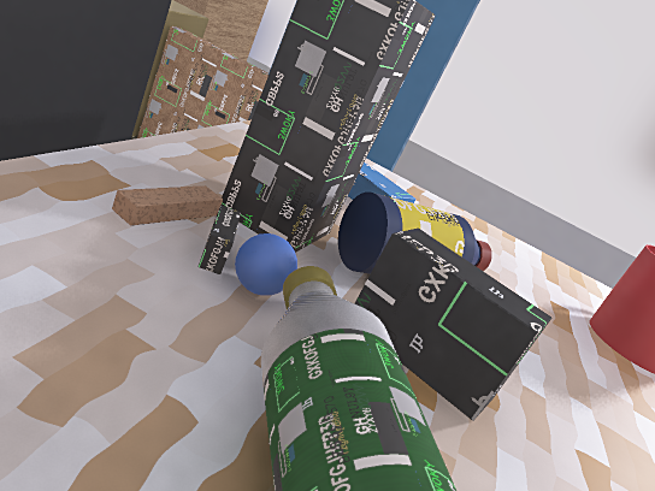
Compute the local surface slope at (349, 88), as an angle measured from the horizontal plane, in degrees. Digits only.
90
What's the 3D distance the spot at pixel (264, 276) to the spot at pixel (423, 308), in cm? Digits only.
10.1
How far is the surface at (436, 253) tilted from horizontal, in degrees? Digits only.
1
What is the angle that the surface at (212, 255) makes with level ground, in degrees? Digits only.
90
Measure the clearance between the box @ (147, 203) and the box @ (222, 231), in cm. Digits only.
2.1
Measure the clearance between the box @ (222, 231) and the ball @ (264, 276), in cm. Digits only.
0.5
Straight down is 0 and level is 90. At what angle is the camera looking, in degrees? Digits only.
67
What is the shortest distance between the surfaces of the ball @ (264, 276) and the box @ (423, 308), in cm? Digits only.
4.6
